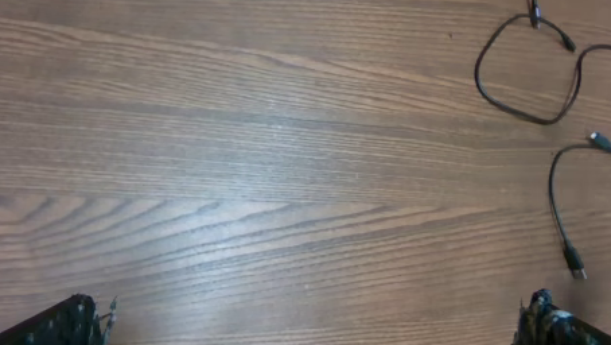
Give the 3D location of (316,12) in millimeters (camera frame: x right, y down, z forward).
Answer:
(13, -184, 500)

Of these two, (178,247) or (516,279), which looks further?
(516,279)

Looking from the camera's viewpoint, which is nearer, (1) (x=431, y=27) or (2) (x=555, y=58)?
(1) (x=431, y=27)

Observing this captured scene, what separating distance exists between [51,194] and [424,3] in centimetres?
47.3

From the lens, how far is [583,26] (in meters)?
0.64

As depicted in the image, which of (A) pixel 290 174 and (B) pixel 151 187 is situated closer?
(B) pixel 151 187

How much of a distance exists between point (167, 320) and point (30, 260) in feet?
0.40

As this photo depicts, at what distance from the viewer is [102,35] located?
1.375 feet

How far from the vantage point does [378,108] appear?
49.8cm

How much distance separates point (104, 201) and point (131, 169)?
0.119 ft

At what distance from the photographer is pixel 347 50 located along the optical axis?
502 mm

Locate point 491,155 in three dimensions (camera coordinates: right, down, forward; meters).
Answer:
(0.231, -0.021, 0.534)

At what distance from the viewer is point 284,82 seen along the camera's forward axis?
1.535ft

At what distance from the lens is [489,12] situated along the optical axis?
0.59m

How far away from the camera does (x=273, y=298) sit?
417 mm

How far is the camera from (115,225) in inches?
15.24

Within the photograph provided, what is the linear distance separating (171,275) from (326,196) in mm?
168

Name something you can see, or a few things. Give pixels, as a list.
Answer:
- cables (534, 15)
